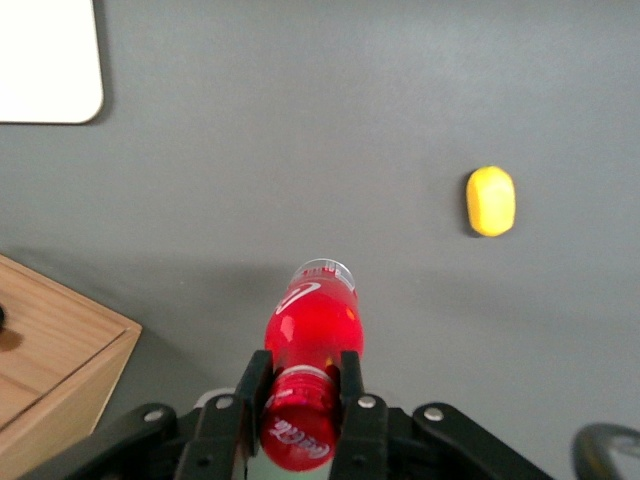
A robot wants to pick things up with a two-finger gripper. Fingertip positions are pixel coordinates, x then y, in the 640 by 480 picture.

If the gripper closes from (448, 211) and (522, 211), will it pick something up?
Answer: Yes

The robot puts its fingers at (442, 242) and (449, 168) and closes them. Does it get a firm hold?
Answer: No

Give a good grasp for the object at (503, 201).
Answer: [[460, 224], [511, 175]]

